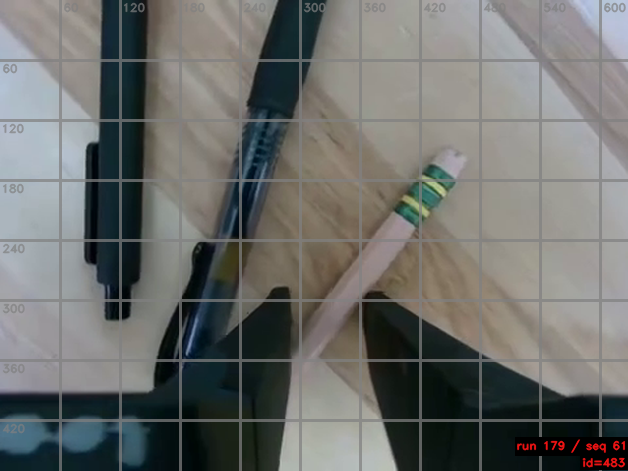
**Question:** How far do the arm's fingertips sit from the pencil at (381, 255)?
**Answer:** 2 centimetres

